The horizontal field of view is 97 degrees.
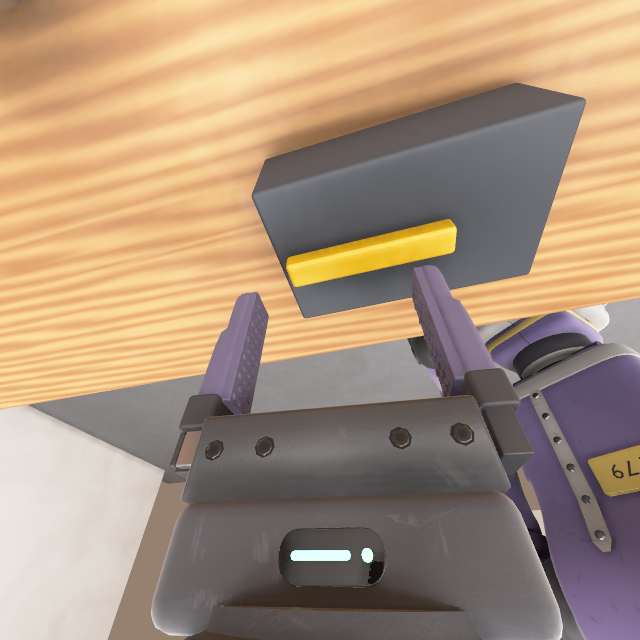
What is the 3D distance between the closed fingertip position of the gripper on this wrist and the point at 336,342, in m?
0.14

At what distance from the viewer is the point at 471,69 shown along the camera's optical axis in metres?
0.13

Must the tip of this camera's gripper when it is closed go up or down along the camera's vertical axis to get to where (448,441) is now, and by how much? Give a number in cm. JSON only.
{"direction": "down", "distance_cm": 3.8}

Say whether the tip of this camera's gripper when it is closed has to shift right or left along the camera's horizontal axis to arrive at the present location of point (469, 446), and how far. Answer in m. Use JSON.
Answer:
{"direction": "right", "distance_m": 0.024}

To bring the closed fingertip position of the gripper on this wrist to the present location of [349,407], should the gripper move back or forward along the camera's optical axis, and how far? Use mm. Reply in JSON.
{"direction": "back", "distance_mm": 60}

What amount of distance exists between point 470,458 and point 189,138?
0.601 feet

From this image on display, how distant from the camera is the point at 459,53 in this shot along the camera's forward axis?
126mm

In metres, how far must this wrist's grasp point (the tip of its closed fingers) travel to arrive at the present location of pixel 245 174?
0.09

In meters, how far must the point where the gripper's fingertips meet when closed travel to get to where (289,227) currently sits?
0.04

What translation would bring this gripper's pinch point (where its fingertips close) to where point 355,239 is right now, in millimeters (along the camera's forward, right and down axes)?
(7, 10, -27)

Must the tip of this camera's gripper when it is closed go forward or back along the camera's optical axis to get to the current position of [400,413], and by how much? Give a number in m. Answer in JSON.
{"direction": "back", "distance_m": 0.064}

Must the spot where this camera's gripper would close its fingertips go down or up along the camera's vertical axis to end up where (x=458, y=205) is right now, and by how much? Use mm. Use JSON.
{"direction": "up", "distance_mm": 39}

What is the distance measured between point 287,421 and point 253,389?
0.04 meters

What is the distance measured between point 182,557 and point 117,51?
190 mm

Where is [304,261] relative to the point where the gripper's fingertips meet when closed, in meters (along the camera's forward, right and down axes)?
(0.005, -0.014, -0.016)

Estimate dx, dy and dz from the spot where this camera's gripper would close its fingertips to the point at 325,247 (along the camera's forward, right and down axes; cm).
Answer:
(1.0, -0.4, -2.4)

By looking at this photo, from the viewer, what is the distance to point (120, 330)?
0.25m

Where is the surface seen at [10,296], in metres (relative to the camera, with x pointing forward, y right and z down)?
(0.222, -0.246, -0.019)

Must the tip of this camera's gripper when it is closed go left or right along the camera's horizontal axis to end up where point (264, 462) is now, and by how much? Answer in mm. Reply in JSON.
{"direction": "left", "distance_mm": 20}

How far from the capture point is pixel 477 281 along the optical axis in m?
0.16
